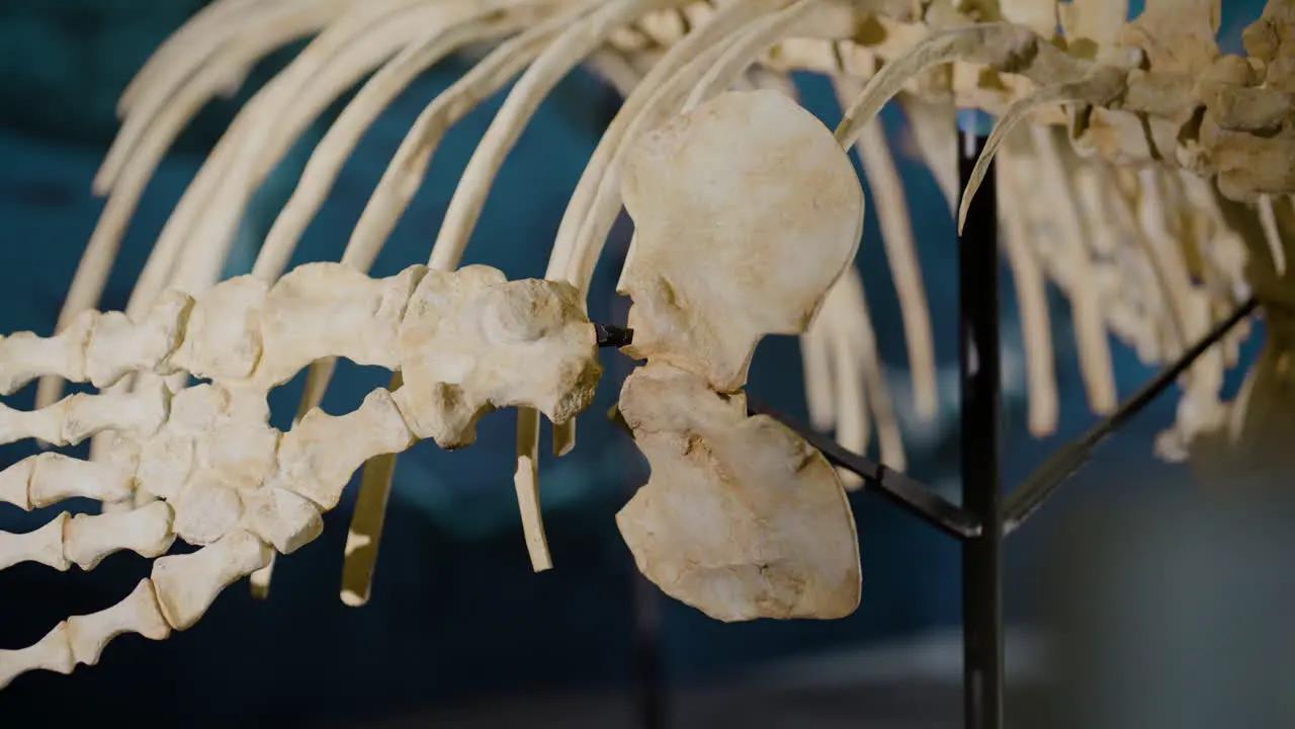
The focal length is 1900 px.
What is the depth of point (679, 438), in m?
0.91
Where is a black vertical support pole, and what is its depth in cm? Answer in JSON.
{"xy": [979, 447], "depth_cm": 118.7}
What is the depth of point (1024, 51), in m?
1.07
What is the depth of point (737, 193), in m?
0.89
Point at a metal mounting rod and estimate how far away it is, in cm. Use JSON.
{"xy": [1106, 428], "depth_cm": 122.3}
